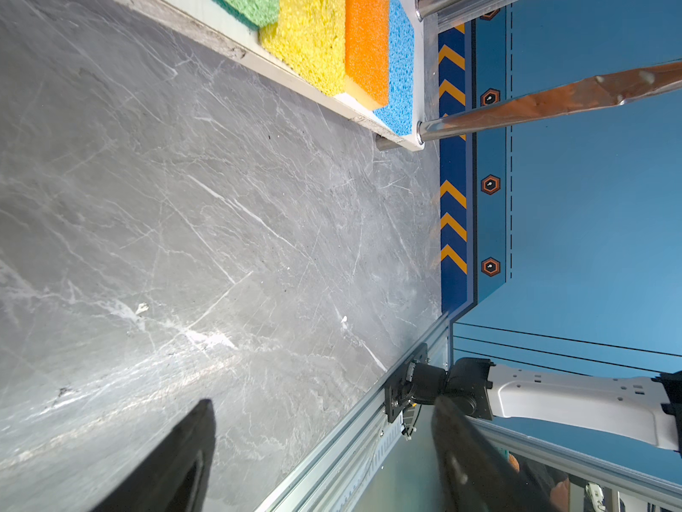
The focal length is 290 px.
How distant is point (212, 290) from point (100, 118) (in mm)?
125

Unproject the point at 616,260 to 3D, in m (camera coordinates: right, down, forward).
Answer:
(0.592, 0.008, 0.655)

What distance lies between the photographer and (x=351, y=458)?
406 millimetres

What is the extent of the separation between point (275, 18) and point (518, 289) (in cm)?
78.9

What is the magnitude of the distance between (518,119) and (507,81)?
46.5 centimetres

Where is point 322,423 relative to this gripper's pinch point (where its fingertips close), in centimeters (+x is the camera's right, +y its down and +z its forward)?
(-1.8, 13.9, 25.3)

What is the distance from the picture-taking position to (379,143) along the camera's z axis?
0.446 m

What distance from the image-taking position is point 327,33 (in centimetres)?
20.6

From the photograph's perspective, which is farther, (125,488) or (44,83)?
(44,83)

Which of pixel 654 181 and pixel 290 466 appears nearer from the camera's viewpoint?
pixel 290 466

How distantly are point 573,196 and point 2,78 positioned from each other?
2.882 feet

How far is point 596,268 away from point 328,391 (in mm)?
675

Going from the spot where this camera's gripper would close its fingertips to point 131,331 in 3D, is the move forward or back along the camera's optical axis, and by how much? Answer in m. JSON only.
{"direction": "forward", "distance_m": 0.080}

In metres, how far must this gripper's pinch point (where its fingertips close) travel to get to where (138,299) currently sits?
0.151

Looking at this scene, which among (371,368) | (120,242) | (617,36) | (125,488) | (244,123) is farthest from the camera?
(617,36)

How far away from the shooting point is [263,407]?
0.881ft

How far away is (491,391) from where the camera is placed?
1.492 ft

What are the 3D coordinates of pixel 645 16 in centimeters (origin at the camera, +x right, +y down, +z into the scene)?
(59.1, -43.6, 58.9)

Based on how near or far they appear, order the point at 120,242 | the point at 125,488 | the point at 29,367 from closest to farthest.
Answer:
the point at 125,488 → the point at 29,367 → the point at 120,242

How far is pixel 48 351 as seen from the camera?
143mm

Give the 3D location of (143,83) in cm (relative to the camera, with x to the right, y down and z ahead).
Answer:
(-12.8, -10.4, 17.7)

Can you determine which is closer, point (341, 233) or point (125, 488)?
point (125, 488)

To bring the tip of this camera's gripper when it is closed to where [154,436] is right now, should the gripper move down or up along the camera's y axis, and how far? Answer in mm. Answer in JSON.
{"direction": "down", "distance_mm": 64}

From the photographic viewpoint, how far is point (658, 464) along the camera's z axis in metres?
0.662

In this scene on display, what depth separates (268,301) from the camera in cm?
27.0

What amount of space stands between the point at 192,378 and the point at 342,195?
0.837ft

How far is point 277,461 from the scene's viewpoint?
0.287 m
